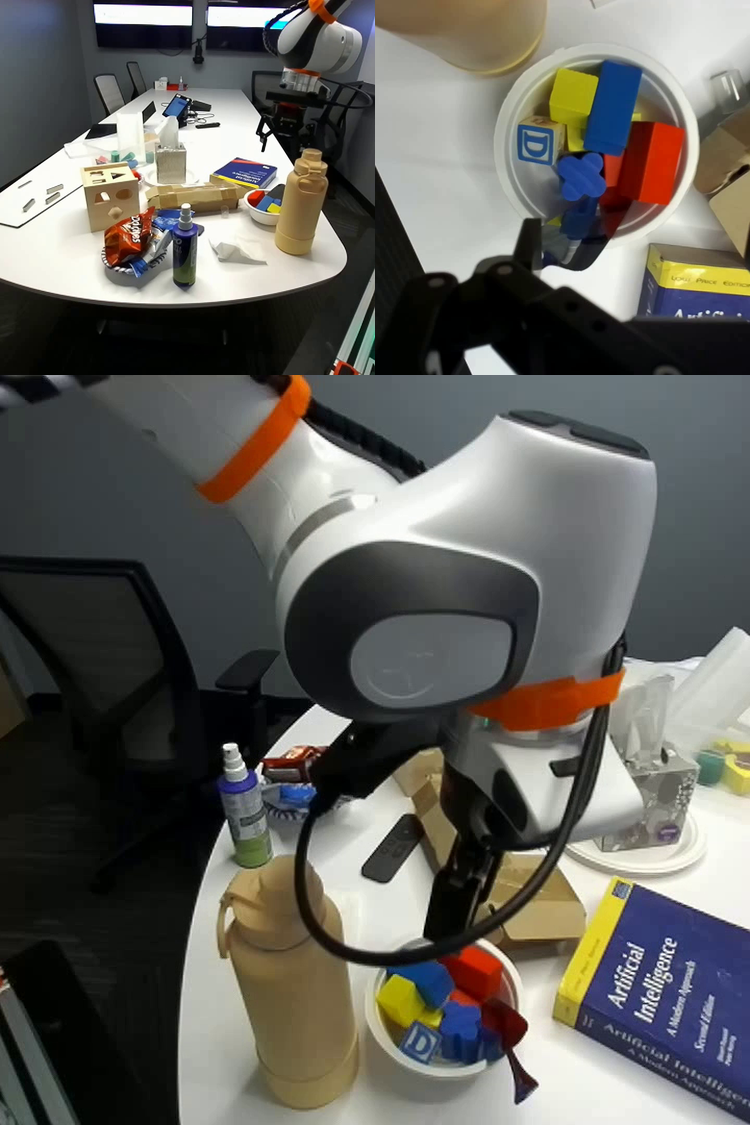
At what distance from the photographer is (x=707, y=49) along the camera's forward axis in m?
0.330

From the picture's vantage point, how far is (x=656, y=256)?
13.23 inches

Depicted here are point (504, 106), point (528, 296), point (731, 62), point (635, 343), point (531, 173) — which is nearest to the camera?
point (635, 343)

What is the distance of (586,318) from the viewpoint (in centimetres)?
8.8

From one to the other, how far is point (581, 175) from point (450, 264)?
171mm

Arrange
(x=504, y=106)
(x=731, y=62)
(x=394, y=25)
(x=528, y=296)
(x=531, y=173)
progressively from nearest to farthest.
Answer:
(x=528, y=296) < (x=394, y=25) < (x=504, y=106) < (x=531, y=173) < (x=731, y=62)

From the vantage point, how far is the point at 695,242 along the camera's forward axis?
35.7cm

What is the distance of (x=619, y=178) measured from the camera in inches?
11.71

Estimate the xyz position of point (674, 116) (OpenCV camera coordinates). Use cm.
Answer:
(8.4, -5.3, 28.5)

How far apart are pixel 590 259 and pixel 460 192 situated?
147mm

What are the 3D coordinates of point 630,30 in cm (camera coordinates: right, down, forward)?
(5.7, -13.2, 32.3)

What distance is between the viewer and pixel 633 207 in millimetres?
306

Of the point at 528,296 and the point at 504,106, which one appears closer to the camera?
the point at 528,296

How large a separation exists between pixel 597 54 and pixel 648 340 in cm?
22.6

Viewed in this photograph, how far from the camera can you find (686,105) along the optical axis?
276 mm

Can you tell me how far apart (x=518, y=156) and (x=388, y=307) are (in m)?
1.246

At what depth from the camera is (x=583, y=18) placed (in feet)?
1.044

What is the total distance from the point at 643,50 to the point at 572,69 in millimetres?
83

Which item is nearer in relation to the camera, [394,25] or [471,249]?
[394,25]

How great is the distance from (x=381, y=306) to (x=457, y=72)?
1.224m

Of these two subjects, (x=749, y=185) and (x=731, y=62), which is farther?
(x=731, y=62)

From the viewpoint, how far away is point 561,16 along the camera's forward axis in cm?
31.7

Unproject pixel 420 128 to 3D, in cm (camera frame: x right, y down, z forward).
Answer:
(-12.5, -5.2, 33.9)
